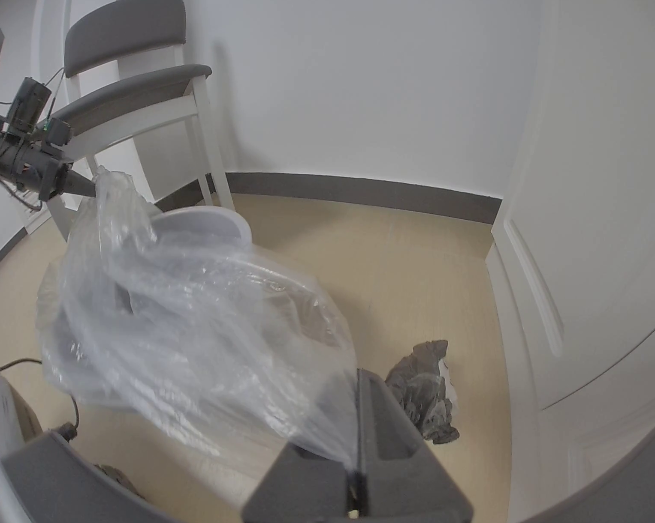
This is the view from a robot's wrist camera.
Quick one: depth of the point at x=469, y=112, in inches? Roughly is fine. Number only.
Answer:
17
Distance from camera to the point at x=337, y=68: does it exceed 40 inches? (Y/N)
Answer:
N
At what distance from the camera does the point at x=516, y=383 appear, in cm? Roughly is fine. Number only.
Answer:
24
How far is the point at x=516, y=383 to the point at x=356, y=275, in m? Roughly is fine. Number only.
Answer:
0.37
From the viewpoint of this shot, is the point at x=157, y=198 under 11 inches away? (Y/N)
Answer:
N
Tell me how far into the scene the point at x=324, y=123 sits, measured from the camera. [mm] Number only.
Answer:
613
